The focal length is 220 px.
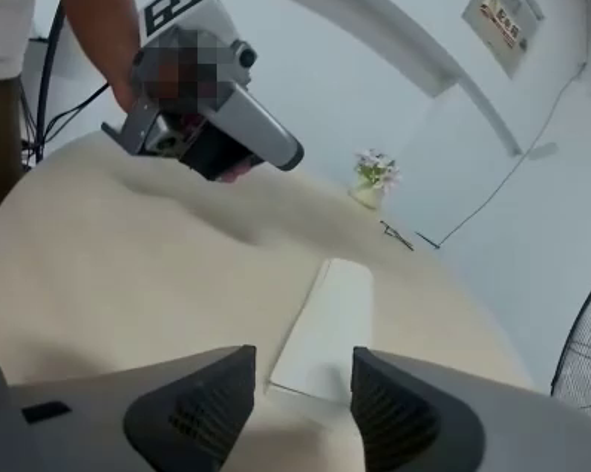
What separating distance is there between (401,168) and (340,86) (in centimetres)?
49.6

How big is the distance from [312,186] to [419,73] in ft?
3.03

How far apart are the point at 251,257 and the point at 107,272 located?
13.2 centimetres

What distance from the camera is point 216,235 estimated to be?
233mm

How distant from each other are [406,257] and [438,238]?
3.417 ft

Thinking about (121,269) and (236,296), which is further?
(236,296)

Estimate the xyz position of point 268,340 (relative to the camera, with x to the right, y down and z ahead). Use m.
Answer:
(-0.021, 0.077, 0.157)

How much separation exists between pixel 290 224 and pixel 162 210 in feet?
0.59

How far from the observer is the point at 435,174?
1.07 meters

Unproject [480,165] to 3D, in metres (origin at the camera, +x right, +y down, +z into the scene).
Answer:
(1.063, -0.416, 1.046)

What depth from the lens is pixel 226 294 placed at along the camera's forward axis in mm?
176

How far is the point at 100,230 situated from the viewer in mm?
154

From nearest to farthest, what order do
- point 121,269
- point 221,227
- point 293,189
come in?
point 121,269 < point 221,227 < point 293,189

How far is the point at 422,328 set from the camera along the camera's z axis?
269 millimetres

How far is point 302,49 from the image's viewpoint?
0.83 m

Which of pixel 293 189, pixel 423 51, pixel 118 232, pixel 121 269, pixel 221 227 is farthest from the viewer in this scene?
pixel 423 51

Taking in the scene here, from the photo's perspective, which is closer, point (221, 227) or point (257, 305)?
point (257, 305)

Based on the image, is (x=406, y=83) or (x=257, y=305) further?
(x=406, y=83)

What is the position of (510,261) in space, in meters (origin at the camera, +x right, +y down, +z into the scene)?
(1.209, 0.141, 0.966)

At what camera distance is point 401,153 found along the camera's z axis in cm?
106.9

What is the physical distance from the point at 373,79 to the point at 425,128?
346mm

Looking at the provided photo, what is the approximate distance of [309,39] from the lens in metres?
0.80

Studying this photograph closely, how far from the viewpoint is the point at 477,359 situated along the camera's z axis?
0.27 m
